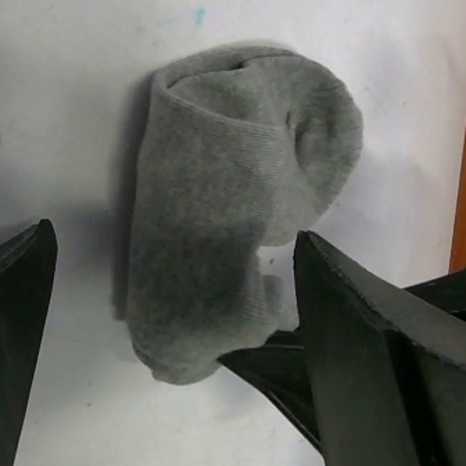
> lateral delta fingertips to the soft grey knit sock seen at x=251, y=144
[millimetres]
21 millimetres right, roughly.
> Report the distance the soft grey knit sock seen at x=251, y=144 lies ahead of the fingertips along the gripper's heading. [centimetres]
Close to 2.5 centimetres.
